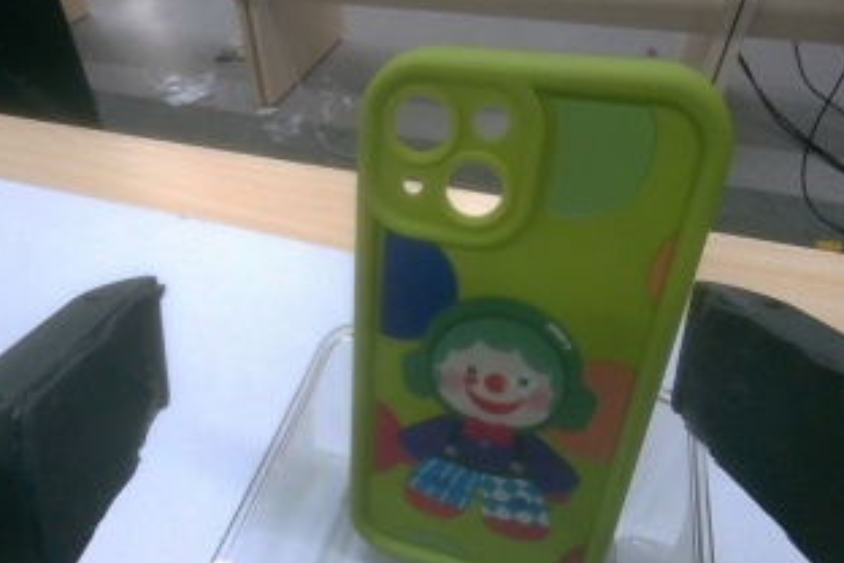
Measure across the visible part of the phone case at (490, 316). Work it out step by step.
Actual size ≈ 7.4 cm
Edges: (358, 308), (673, 328)
Size in pixels = sqrt((673 - 358)^2 + (328 - 308)^2) = 316 px
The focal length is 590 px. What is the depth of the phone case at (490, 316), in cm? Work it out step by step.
Depth = focal length * actual size / size in pixels = 590 * 7.4 / 316 = 13.8 cm
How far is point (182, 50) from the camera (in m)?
2.15
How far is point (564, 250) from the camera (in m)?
0.13
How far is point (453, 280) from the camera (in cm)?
14.2
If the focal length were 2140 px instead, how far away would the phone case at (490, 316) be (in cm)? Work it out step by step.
Depth = focal length * actual size / size in pixels = 2140 * 7.4 / 316 = 50.1 cm
